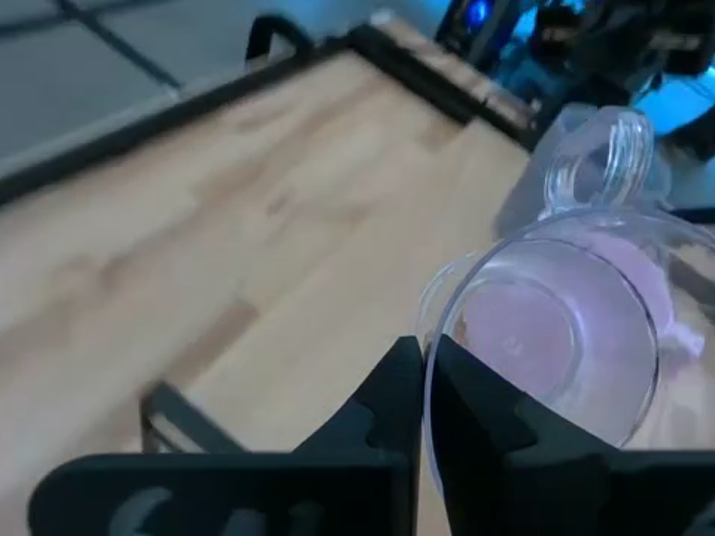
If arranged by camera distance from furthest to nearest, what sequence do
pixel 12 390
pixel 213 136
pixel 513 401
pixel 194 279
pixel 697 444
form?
pixel 213 136 > pixel 194 279 > pixel 12 390 > pixel 697 444 > pixel 513 401

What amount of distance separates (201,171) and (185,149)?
3.6 centimetres

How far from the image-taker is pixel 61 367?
372 millimetres

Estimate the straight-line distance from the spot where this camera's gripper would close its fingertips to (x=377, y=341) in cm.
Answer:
19.3

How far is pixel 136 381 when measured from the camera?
38.3cm

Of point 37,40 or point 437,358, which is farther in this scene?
point 37,40

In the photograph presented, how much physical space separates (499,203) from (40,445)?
40.8cm

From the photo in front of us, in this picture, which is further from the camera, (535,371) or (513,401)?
(535,371)

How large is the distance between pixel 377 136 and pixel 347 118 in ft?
0.162

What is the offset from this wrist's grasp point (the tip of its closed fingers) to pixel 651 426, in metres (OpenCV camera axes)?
(0.059, 0.019, 0.008)

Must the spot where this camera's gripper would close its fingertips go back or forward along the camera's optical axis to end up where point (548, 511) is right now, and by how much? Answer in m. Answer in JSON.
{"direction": "back", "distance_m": 0.063}

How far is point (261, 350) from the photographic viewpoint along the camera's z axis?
274 mm

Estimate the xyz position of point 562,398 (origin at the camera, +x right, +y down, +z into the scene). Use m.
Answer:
(0.053, 0.034, 0.121)

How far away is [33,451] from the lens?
33.4 cm

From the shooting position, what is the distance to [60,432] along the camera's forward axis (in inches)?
13.64

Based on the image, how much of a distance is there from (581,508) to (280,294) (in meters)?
0.447

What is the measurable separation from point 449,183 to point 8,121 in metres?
1.550

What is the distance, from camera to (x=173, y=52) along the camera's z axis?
1.851 m

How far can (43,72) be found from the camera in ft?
5.263

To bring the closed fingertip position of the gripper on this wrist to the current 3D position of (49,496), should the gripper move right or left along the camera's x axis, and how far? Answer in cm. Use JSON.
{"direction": "left", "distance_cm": 3.7}

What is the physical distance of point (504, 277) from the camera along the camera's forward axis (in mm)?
127

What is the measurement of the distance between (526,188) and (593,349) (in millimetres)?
294

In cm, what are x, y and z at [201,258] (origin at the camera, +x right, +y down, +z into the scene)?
(-15.0, -0.9, 47.1)

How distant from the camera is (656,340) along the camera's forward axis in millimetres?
119

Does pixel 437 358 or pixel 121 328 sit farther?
pixel 121 328

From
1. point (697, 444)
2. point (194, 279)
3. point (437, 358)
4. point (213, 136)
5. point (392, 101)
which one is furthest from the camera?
point (392, 101)

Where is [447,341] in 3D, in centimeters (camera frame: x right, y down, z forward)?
(1.9, 1.5, 9.9)
